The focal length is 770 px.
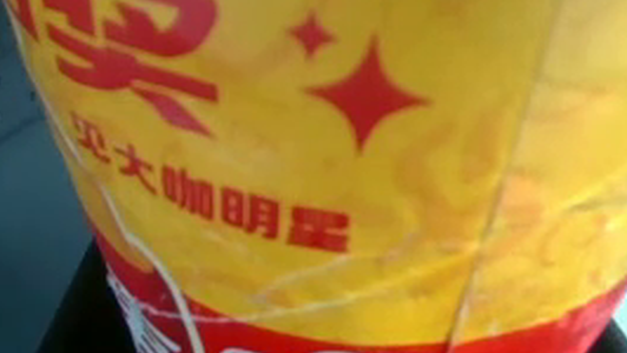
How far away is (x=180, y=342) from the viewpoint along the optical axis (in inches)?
2.50

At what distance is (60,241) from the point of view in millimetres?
374

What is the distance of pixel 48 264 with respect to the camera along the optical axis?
0.364 metres

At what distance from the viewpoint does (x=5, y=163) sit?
396 mm

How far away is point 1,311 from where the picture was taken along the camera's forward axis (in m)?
0.340
